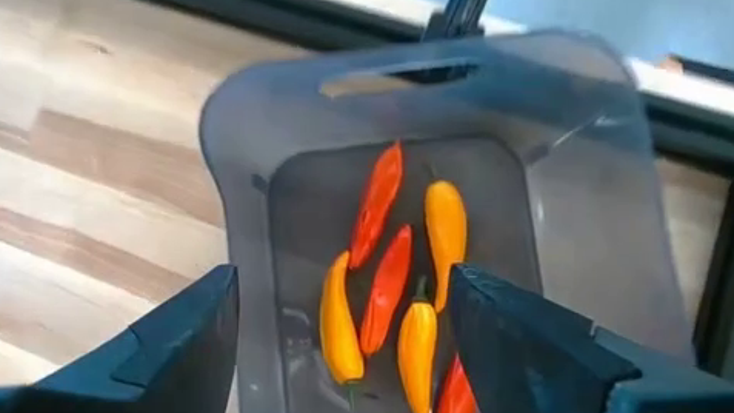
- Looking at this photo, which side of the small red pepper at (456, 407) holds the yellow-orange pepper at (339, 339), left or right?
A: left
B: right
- A
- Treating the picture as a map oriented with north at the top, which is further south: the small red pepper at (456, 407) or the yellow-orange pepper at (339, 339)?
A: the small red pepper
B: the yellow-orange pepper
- A
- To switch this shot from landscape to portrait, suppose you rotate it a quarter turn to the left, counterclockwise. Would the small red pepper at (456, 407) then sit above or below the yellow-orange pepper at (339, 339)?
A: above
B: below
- A
